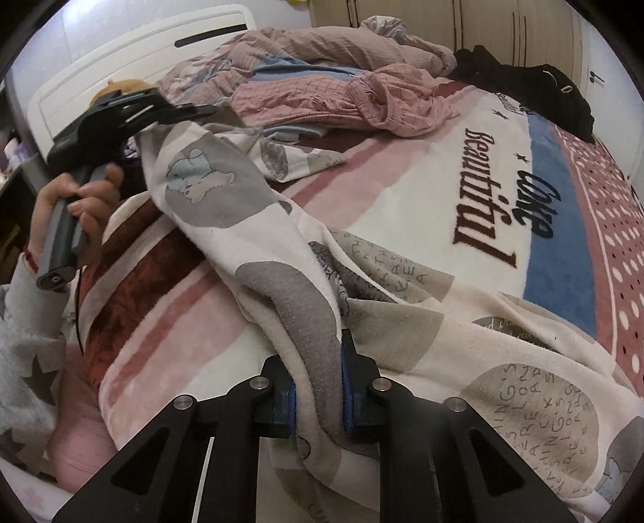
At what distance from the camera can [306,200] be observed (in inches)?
8.21

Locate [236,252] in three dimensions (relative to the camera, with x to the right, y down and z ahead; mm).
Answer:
(-40, -11, 120)

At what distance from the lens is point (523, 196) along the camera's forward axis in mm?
185

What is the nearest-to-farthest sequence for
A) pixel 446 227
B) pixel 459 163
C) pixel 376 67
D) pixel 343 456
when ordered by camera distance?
pixel 343 456
pixel 446 227
pixel 459 163
pixel 376 67

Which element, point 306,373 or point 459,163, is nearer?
point 306,373

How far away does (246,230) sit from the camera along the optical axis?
0.12 metres

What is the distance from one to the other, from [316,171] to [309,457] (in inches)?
9.20

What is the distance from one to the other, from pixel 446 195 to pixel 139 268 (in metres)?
0.30

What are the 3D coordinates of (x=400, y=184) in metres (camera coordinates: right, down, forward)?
(0.079, -0.083, 0.211)

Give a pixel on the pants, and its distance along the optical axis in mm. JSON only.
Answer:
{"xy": [242, 225], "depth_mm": 124}

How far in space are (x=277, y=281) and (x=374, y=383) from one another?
6.1 centimetres

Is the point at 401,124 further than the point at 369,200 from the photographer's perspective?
Yes

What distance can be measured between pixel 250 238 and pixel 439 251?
4.96 inches

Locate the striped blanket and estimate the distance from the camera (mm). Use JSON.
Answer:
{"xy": [403, 193], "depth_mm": 202}

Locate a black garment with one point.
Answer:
(535, 89)

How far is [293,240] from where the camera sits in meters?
0.12

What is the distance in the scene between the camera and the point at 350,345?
0.331ft

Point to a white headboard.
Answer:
[133, 52]

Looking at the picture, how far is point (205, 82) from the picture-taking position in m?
0.48

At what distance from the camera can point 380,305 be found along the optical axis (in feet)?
0.41

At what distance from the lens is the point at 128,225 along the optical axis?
10.27 inches
